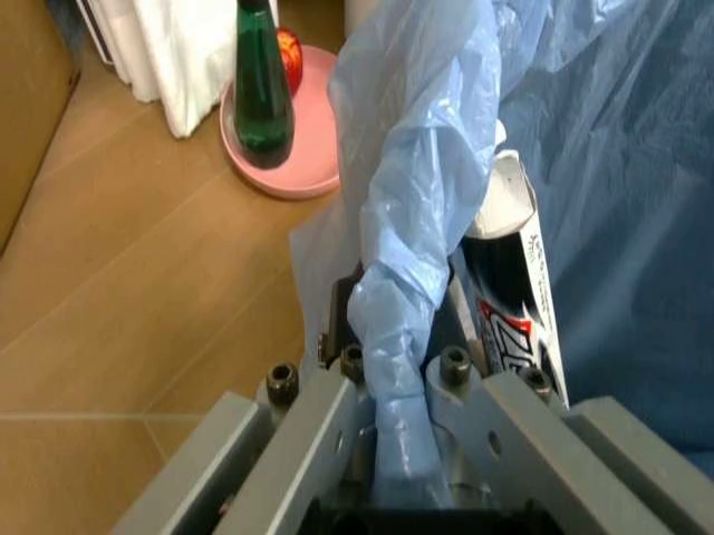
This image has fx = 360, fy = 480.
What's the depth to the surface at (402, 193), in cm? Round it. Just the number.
11

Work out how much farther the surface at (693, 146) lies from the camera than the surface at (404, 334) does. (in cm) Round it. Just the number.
7

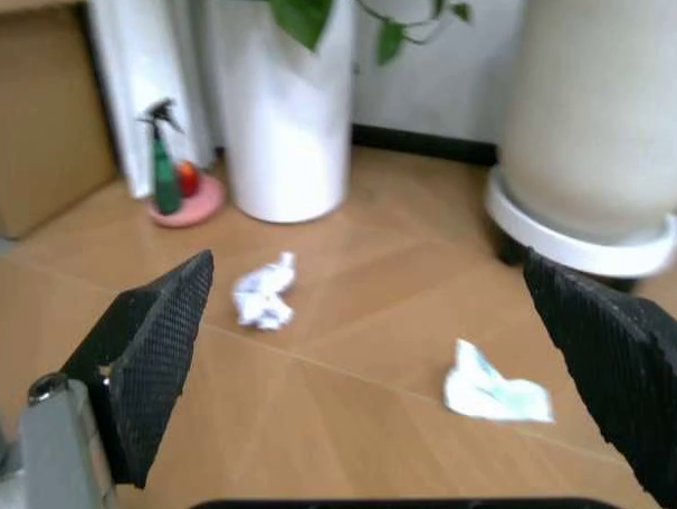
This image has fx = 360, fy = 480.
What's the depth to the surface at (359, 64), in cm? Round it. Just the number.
126

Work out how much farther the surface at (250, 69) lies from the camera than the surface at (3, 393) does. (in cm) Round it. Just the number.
22

